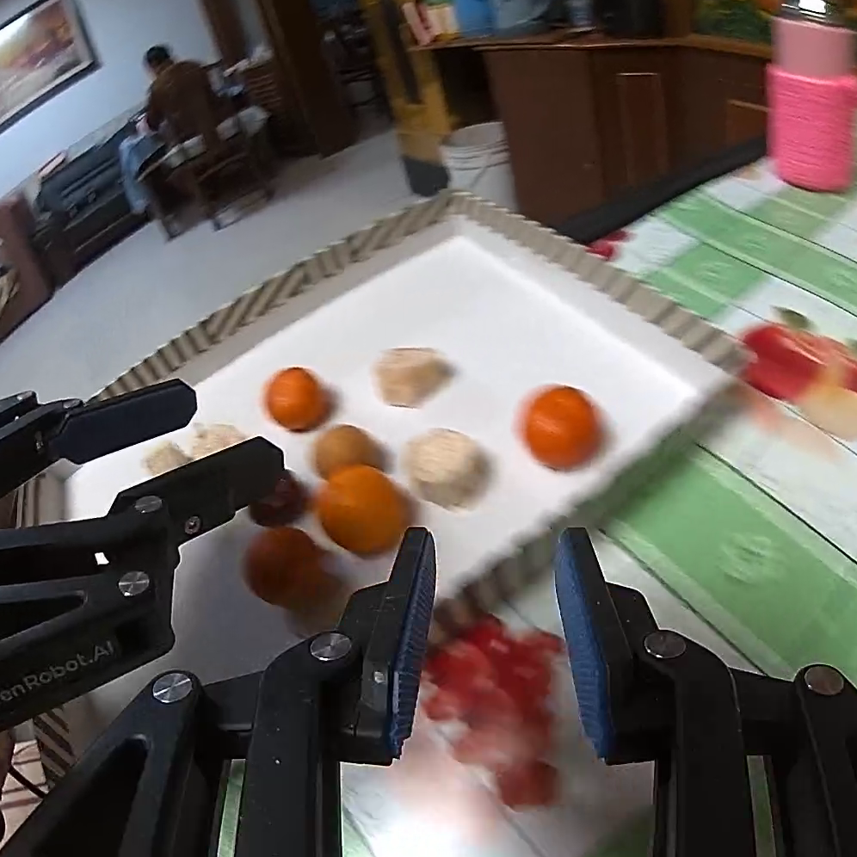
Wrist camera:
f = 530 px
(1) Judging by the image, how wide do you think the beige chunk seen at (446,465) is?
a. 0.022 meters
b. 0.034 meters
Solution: b. 0.034 meters
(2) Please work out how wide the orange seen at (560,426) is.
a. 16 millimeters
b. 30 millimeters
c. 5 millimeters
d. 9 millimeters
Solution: b. 30 millimeters
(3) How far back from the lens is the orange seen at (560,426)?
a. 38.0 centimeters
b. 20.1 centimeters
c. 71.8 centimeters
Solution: b. 20.1 centimeters
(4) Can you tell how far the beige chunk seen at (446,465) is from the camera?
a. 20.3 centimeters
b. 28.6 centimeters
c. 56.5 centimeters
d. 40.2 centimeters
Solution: a. 20.3 centimeters
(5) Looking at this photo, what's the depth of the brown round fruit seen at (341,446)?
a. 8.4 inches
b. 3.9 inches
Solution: a. 8.4 inches
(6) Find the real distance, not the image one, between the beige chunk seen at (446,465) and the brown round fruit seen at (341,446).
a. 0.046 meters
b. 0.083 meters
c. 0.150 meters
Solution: a. 0.046 meters
